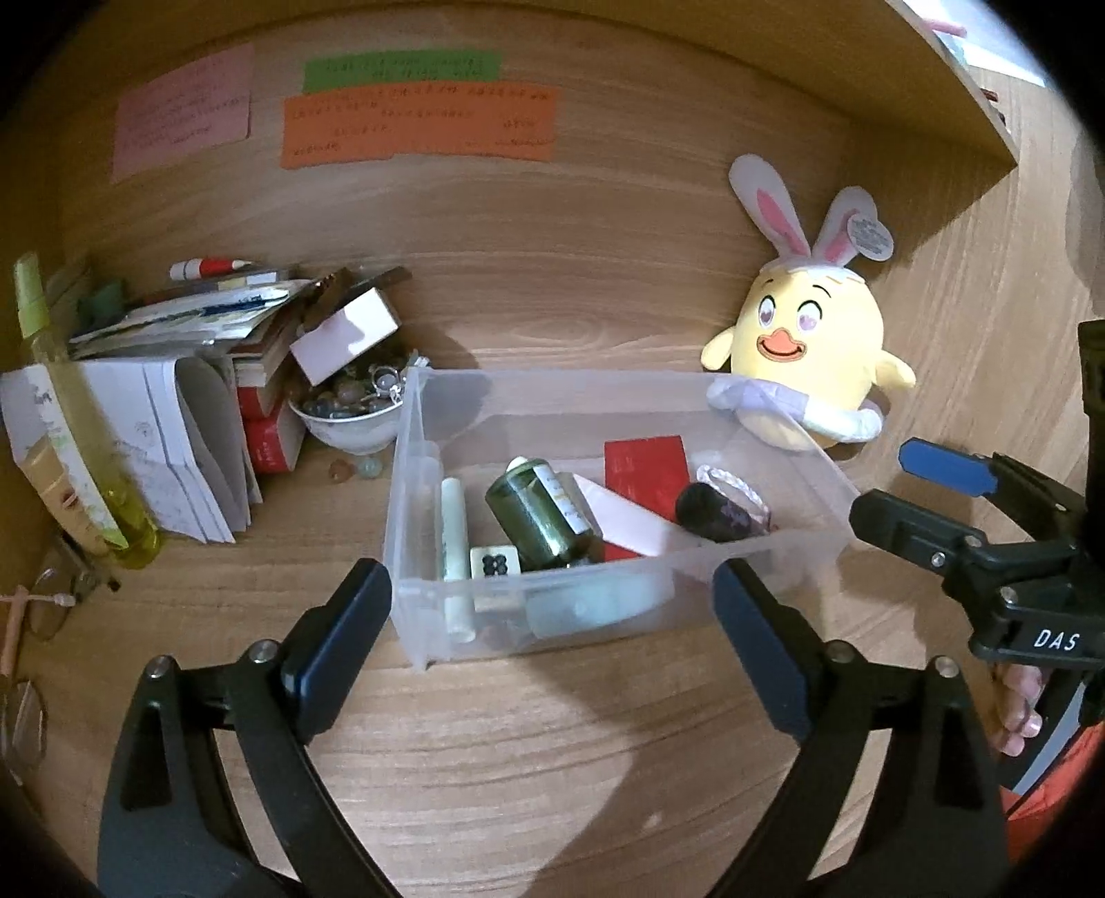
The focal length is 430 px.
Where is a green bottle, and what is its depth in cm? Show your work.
Pixel: (536, 514)
Edge pixels: (505, 533), (570, 498)
Size in pixels = √((570 − 505)² + (533 − 498)²) = 74 px
True size ≈ 3.8 cm
Depth = focal length × true size ÷ size in pixels = 430 × 3.8 ÷ 74 = 22.1 cm
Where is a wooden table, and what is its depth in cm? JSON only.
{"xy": [554, 726], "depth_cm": 16.9}
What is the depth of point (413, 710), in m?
0.166
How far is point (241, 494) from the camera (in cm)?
22.6
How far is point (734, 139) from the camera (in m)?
0.289
